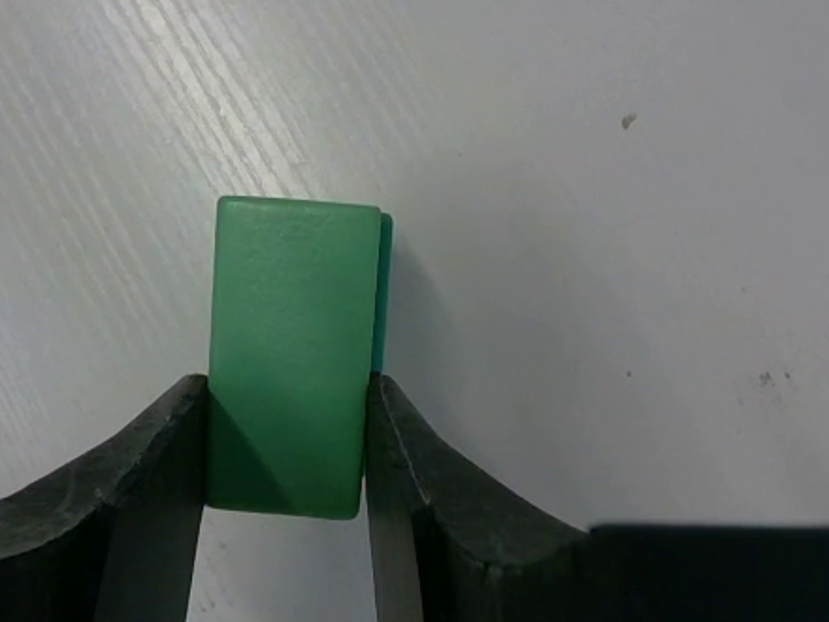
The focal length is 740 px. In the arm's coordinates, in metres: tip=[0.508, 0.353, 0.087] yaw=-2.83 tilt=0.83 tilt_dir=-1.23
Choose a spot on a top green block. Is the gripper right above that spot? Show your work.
Top green block: pixel (291, 302)
Going straight down, the gripper lands at: (285, 391)
Offset right in the picture ≈ 0.002 m
Offset up in the picture ≈ 0.018 m
Picture right, in the arm's axes = (cos(yaw), sin(yaw)) = (cos(-2.83), sin(-2.83)) = (-0.952, -0.307)
Picture up, in the arm's axes = (-sin(yaw), cos(yaw)) = (0.307, -0.952)
Move = offset right × picture right + offset up × picture up = 0.002 × (-0.952, -0.307) + 0.018 × (0.307, -0.952) = (0.004, -0.018) m
New position = tip + move = (0.508, 0.353) + (0.004, -0.018) = (0.512, 0.335) m
Distance to move = √(0.004² + (-0.018)²) = 0.018 m
Lined up (within 0.02 m)? 0.018 < 0.02, so yes
